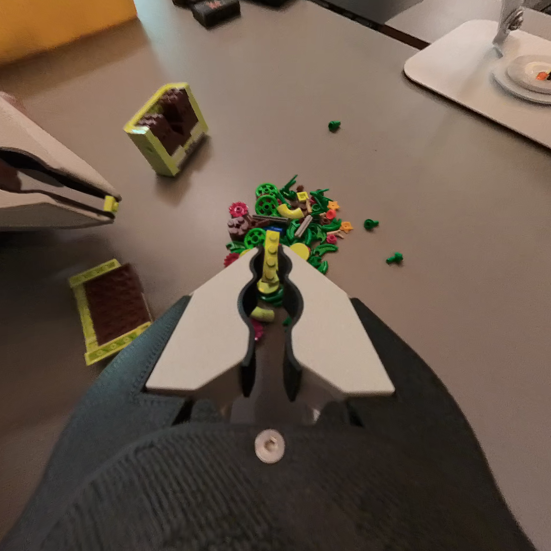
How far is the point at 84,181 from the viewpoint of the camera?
121 mm

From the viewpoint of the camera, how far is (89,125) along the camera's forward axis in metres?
0.252

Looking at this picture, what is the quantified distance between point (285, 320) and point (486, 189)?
0.200 meters

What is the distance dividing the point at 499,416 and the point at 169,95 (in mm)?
318

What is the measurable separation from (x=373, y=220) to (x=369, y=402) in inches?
6.22

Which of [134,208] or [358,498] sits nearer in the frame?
[358,498]

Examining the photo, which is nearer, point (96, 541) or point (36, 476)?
point (96, 541)

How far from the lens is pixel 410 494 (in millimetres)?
45

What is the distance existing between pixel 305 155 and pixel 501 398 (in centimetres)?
22.3

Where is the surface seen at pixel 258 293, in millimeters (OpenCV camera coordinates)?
(-12, 12, 173)

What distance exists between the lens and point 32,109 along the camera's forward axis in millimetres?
263

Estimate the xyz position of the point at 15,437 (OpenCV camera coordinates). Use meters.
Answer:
(-0.148, 0.092, 0.144)

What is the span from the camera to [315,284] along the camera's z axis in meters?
0.102

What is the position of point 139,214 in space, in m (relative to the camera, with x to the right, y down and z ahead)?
(-0.112, -0.050, 0.206)

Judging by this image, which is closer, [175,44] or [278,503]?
[278,503]

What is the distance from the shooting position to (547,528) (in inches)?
5.00

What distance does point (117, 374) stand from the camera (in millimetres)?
67

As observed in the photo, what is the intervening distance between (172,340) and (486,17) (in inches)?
20.54

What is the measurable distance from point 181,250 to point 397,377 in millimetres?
168

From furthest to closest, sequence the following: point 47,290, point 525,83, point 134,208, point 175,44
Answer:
point 175,44 → point 525,83 → point 134,208 → point 47,290

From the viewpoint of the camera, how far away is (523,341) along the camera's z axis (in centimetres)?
16.2

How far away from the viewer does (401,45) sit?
0.299 meters

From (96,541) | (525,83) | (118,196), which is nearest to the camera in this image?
(96,541)
